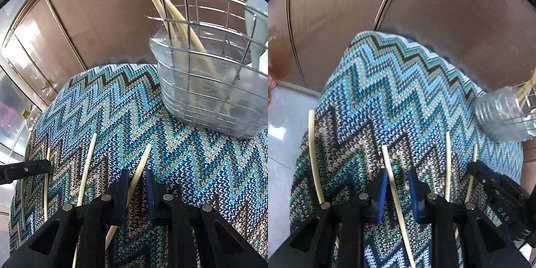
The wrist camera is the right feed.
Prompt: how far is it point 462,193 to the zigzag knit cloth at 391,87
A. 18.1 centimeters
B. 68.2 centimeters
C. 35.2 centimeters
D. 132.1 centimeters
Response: A. 18.1 centimeters

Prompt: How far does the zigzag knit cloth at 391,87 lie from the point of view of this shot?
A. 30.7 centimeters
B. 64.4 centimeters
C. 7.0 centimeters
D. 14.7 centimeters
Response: D. 14.7 centimeters

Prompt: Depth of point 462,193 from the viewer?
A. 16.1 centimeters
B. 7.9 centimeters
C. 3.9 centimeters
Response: A. 16.1 centimeters

